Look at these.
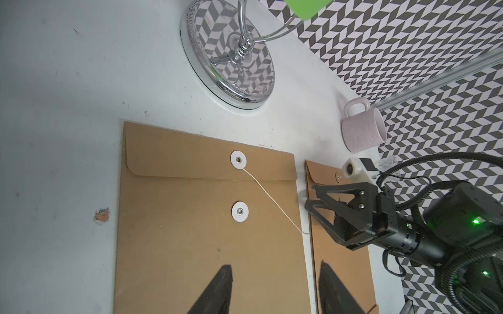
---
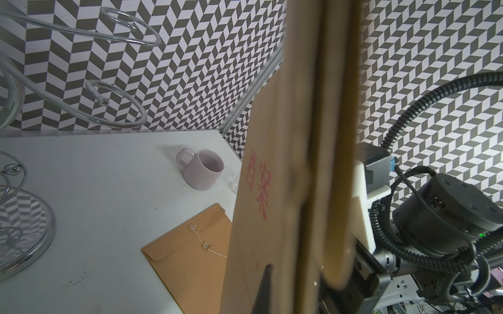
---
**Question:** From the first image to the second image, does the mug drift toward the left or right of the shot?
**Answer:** left

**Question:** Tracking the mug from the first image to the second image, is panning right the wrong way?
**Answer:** yes

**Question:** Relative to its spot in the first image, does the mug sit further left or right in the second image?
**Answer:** left

